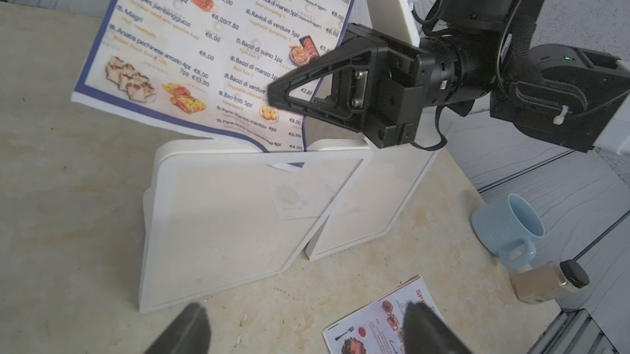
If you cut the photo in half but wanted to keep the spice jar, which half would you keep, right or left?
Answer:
right
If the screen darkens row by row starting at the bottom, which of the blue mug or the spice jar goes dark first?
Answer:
the spice jar
